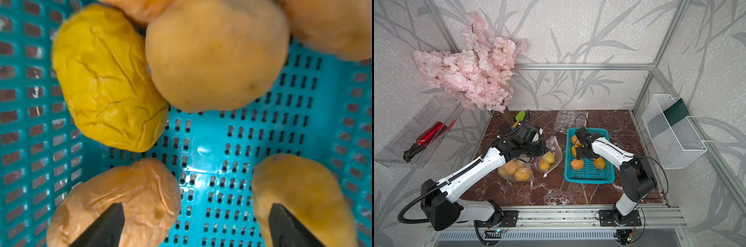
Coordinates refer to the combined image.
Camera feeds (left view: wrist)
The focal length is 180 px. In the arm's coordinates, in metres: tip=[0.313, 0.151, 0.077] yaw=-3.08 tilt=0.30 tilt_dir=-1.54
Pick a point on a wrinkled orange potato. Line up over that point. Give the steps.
Wrinkled orange potato: pixel (138, 196)
Where the gripper would land: (195, 158)
Offset right in the image ≈ -0.036 m
Offset up in the image ≈ -0.007 m
Image right, in the arm's axes = (cos(yaw), sin(yaw)) = (cos(-3.08), sin(-3.08)) = (-0.998, -0.062)
Image up, in the arm's axes = (-sin(yaw), cos(yaw)) = (0.062, -0.998)
Move = offset right * image right + offset up * image up = -0.036 * (-0.998, -0.062) + (-0.007) * (0.062, -0.998) = (0.035, 0.009) m
New position = tip + move = (0.313, 0.151) + (0.035, 0.009) = (0.348, 0.160) m
Length of the move = sqrt(0.035^2 + 0.009^2) = 0.036 m
Lined up already (within 0.02 m)? 0.036 >= 0.02, so no
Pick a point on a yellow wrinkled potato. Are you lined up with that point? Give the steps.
Yellow wrinkled potato: pixel (108, 77)
Where the gripper would land: (195, 158)
Offset right in the image ≈ -0.046 m
Offset up in the image ≈ 0.065 m
Image right, in the arm's axes = (cos(yaw), sin(yaw)) = (cos(-3.08), sin(-3.08)) = (-0.998, -0.062)
Image up, in the arm's axes = (-sin(yaw), cos(yaw)) = (0.062, -0.998)
Move = offset right * image right + offset up * image up = -0.046 * (-0.998, -0.062) + 0.065 * (0.062, -0.998) = (0.050, -0.062) m
New position = tip + move = (0.313, 0.151) + (0.050, -0.062) = (0.363, 0.089) m
Length of the move = sqrt(0.050^2 + (-0.062)^2) = 0.080 m
Lined up (within 0.02 m)? 0.080 >= 0.02, so no
